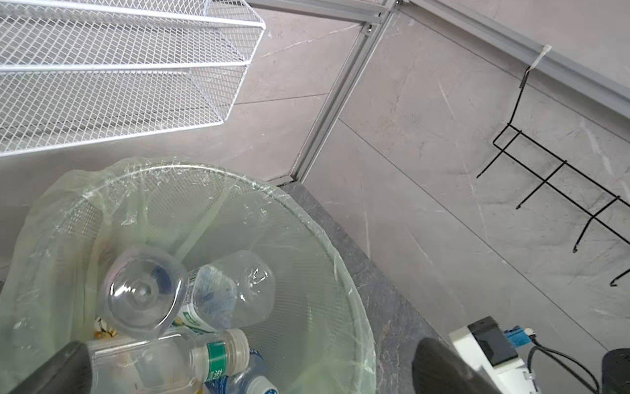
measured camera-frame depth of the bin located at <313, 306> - 35cm
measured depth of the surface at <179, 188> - 33cm
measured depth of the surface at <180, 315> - 36cm
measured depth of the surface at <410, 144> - 75cm
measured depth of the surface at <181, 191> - 33cm
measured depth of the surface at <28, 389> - 7cm
